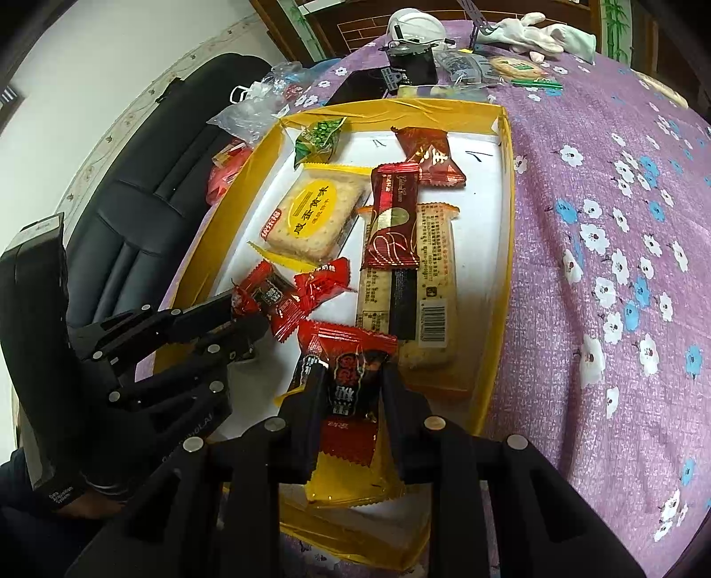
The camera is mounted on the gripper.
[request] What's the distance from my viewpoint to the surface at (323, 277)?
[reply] 17.9 centimeters
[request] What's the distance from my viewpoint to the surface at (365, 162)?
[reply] 22.9 centimeters
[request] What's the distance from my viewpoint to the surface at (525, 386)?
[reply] 12.7 centimeters
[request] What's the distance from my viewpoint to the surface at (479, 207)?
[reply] 17.6 centimeters
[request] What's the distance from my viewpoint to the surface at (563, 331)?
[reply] 12.6 centimeters
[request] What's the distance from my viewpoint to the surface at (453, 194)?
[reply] 18.6 centimeters
